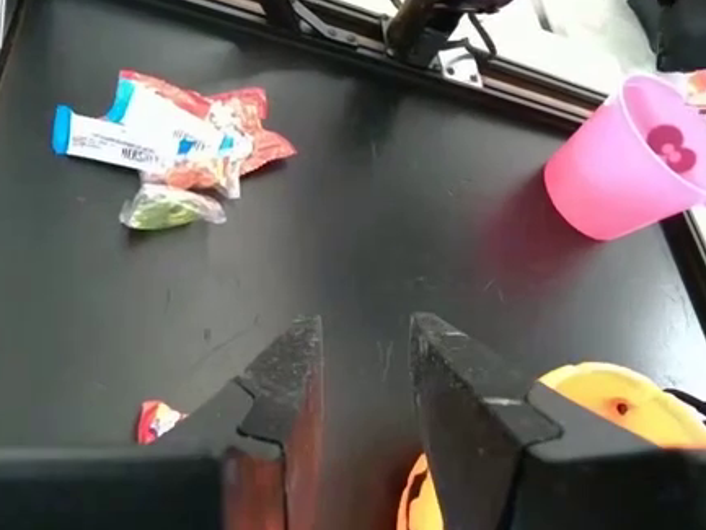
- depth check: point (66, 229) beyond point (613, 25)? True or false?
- False.
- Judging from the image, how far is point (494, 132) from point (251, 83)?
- Roughly 279 mm.
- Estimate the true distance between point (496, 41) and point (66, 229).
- Roughly 548 mm.
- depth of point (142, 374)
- Roughly 317 mm.
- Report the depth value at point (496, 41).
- Roughly 659 mm.
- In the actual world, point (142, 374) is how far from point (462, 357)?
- Roughly 278 mm.
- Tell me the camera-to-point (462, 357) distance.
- Roughly 85 mm.
